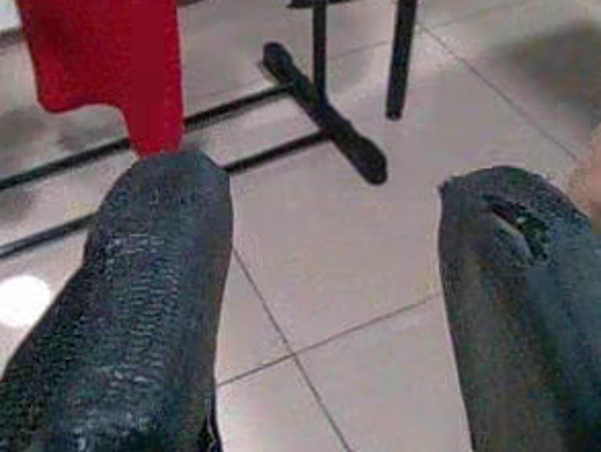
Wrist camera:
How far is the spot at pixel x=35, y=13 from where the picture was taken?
Maybe 41.3 inches.
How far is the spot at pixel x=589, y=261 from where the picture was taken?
Maybe 2.9 inches.
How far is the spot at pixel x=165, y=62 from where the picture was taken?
Maybe 38.6 inches.
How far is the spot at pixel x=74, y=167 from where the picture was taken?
Maybe 50.1 inches.
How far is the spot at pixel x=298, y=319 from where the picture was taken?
Maybe 41.7 inches.
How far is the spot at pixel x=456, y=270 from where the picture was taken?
Maybe 3.7 inches.
